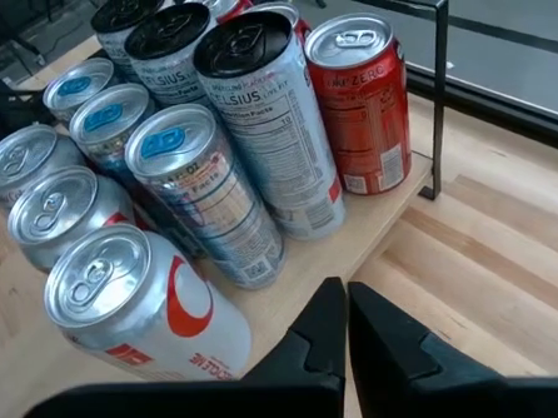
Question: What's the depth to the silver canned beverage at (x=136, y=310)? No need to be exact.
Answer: 7 inches

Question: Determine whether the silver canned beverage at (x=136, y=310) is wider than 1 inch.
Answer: yep

